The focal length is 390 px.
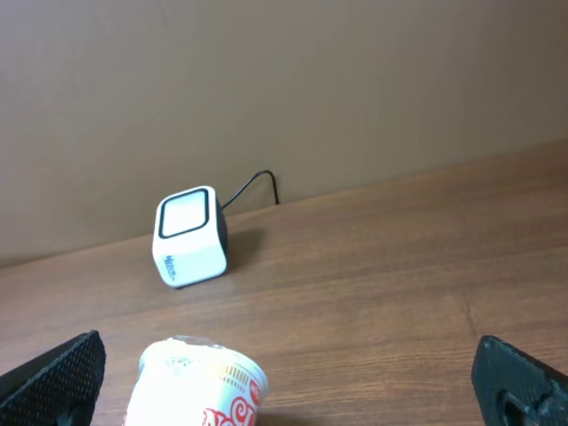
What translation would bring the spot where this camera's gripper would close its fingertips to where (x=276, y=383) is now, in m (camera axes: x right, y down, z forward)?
(-0.007, 0.109, 0.226)

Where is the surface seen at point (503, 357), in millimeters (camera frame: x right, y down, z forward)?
(47, 31, 82)

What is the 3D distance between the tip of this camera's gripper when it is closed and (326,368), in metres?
0.25

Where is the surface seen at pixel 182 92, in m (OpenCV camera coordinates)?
(-0.152, -0.180, 0.577)

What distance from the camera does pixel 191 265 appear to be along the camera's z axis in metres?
0.49

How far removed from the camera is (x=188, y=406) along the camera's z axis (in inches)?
9.02

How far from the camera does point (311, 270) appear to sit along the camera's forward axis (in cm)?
45.3

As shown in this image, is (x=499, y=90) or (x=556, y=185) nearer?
(x=556, y=185)

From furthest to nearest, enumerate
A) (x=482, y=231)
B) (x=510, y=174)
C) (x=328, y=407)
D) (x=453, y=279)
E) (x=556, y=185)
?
(x=510, y=174)
(x=556, y=185)
(x=482, y=231)
(x=453, y=279)
(x=328, y=407)

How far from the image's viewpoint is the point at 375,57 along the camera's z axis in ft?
1.73

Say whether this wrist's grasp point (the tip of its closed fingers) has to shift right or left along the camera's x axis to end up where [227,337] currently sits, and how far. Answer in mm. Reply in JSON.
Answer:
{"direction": "left", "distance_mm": 58}

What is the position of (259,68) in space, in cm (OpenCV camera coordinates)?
(-3.5, -20.8, 54.9)

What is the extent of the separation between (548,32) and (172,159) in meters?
0.56

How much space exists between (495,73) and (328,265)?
0.35 m

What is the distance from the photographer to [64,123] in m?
0.62

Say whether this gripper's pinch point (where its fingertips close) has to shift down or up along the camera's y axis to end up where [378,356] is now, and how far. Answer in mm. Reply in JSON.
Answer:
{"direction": "down", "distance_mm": 83}

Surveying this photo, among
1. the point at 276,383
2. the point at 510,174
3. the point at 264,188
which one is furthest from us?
the point at 264,188

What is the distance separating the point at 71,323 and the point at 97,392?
1.588ft

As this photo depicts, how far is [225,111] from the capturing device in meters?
0.58

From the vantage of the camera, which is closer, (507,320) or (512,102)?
(507,320)

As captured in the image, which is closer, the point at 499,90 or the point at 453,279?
the point at 453,279

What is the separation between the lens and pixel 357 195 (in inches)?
23.23

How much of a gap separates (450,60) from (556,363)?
1.333 feet

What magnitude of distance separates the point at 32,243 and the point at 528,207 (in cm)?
83.0

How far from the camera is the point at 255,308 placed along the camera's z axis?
1.378 ft

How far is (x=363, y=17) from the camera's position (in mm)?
503

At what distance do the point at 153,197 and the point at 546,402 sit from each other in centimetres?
66.3
